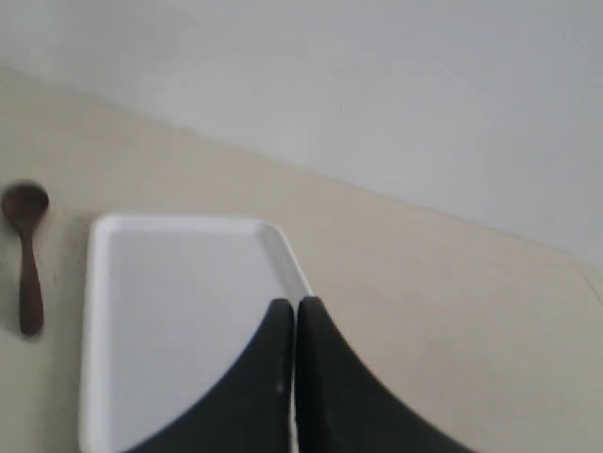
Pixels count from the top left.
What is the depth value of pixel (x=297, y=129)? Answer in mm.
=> Its depth is about 669 mm.
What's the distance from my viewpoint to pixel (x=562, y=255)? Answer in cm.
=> It's 69.2 cm away.
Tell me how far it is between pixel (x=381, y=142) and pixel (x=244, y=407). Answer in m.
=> Best guess: 0.615 m.
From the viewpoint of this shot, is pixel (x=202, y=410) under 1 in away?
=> No
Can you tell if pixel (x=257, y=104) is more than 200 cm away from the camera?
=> No
